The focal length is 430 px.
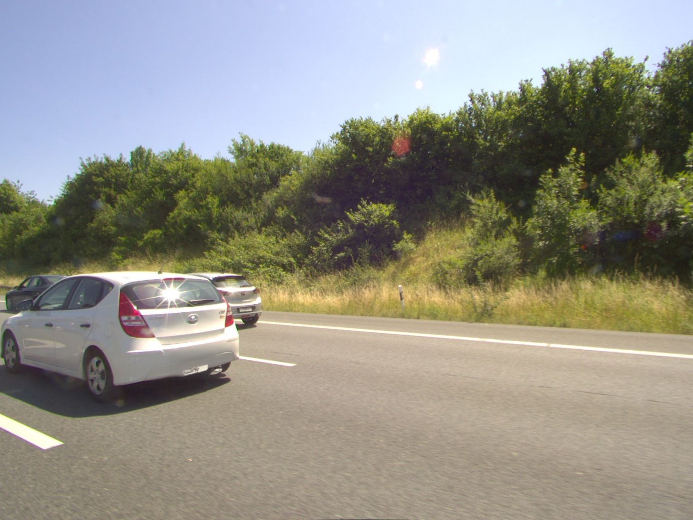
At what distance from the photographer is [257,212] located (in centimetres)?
3167

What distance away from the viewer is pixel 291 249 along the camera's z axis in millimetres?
24057

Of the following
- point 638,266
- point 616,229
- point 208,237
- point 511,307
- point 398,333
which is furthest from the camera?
point 208,237

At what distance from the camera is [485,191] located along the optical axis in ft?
72.2

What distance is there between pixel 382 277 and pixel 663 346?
39.9ft

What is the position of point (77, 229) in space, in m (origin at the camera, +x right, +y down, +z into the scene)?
(-24.99, -2.69, 40.63)

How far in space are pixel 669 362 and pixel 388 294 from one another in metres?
9.22

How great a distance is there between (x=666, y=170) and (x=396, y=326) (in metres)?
14.8

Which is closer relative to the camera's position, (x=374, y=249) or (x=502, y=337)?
(x=502, y=337)

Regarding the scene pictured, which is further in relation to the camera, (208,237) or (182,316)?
(208,237)

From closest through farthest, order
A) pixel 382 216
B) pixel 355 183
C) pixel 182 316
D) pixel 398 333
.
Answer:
pixel 182 316 → pixel 398 333 → pixel 382 216 → pixel 355 183

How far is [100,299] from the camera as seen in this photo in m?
5.80

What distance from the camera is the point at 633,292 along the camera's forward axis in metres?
12.9

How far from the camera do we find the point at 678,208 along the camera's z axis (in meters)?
14.4

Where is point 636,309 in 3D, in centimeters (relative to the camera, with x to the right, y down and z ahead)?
(770, 126, 1100)

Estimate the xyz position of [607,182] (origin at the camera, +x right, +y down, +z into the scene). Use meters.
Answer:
(10.89, -3.12, 17.44)

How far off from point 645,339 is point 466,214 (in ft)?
46.8

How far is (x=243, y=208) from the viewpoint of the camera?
32.0 m

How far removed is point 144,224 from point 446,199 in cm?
2650

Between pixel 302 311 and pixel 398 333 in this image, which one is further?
pixel 302 311

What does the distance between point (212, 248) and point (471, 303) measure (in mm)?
22457

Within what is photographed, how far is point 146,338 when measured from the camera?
485cm

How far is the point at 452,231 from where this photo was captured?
22.0m
